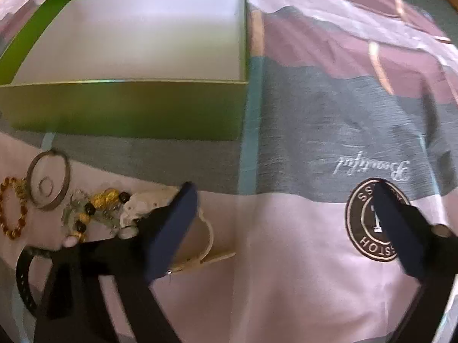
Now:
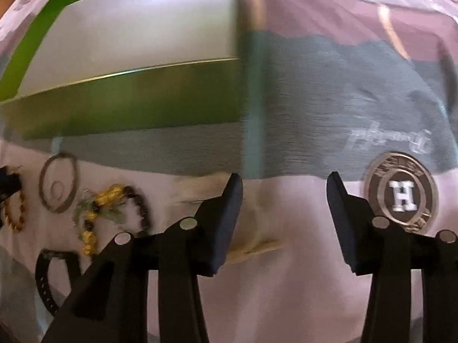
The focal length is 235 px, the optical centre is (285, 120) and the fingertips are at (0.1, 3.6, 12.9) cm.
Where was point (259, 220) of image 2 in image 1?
[250, 232]
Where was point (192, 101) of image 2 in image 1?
[196, 118]
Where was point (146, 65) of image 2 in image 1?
[149, 76]
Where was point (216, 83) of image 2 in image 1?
[220, 103]
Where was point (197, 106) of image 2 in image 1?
[199, 122]
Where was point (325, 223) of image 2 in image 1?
[310, 238]
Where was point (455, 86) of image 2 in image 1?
[435, 121]
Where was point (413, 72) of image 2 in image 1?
[397, 107]
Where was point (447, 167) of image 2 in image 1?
[424, 194]
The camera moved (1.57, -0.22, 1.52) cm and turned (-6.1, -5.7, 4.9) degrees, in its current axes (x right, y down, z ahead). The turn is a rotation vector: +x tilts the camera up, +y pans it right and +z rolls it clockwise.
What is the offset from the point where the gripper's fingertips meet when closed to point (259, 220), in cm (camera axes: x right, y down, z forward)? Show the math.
Match in image 1: (250, 232)
Lens distortion: large, but it has little effect on this depth
With the camera's turn undone = (250, 232) rotated by (6.1, 5.7, -4.9) degrees = (283, 203)
Shift in x = 283 - 259 = 24 px
Pixels from centre = 283 - 285 = -2 px
Depth = (focal length × move right - pixels from centre × move ahead) / shift = (235 × 1.57 - (-2) × 1.52) / 24 = (368.95 - (-3.04)) / 24 = 371.99 / 24 = 15.5 cm
Right of the camera ≈ -1.8 cm
Down from the camera ≈ 7.1 cm
Offset = (right, down, depth) - fingertips = (-1.8, 7.1, 15.5) - (0.1, 3.6, 12.9) = (-1.9, 3.5, 2.6) cm
If I closed now, would that point be between the fingertips? no
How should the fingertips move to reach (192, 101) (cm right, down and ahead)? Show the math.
Match in image 1: (196, 118)
Lens distortion: small
With the camera's turn undone = (196, 118) rotated by (6.1, 5.7, -4.9) degrees = (221, 100)
Shift in x = 221 - 192 = 29 px
Pixels from centre = 221 - 285 = -64 px
Depth = (focal length × move right - pixels from centre × move ahead) / shift = (235 × 1.57 - (-64) × 1.52) / 29 = (368.95 - (-97.28)) / 29 = 466.23 / 29 = 16.1 cm
Right of the camera ≈ -6.8 cm
Down from the camera ≈ -1.3 cm
Offset = (right, down, depth) - fingertips = (-6.8, -1.3, 16.1) - (0.1, 3.6, 12.9) = (-6.9, -4.9, 3.2) cm
If I closed now, would that point be between the fingertips? no
